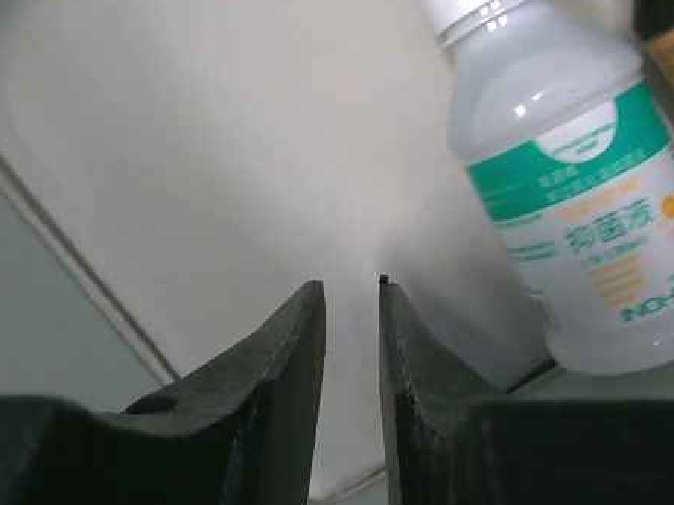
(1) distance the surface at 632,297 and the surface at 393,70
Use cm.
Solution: I'd say 9.0 centimetres.
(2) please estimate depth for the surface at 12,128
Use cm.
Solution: Approximately 21.1 centimetres.
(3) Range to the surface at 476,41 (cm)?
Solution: 12.8 centimetres from the camera.
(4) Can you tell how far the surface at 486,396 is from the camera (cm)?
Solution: Close to 7.7 centimetres.
